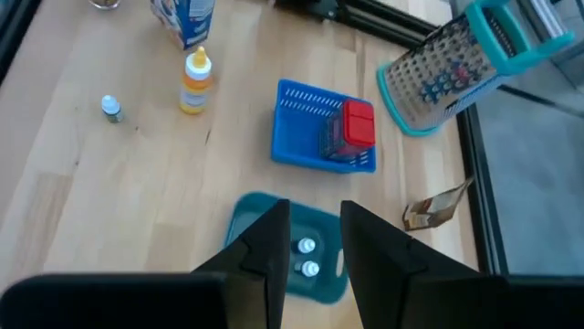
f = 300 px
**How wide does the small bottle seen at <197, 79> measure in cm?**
3.2

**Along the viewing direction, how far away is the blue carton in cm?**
36.1

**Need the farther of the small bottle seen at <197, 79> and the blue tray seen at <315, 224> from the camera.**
blue tray

